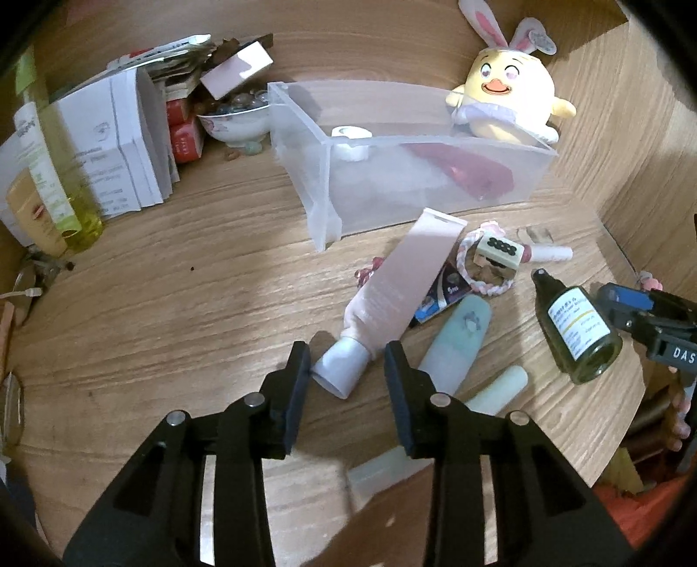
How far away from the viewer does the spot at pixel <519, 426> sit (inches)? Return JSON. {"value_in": 2.3}
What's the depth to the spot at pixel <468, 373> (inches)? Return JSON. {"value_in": 5.2}
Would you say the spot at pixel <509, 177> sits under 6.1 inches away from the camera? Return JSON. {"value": false}
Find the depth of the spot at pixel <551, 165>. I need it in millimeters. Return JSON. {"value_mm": 332}
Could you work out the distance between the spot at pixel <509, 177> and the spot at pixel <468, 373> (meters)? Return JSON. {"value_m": 0.181}
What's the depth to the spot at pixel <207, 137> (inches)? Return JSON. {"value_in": 10.7}
